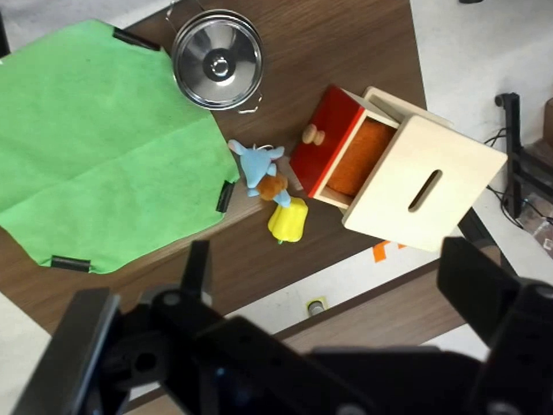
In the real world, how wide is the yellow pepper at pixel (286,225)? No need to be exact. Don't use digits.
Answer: Five centimetres.
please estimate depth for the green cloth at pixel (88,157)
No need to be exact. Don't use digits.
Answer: Fifty centimetres.
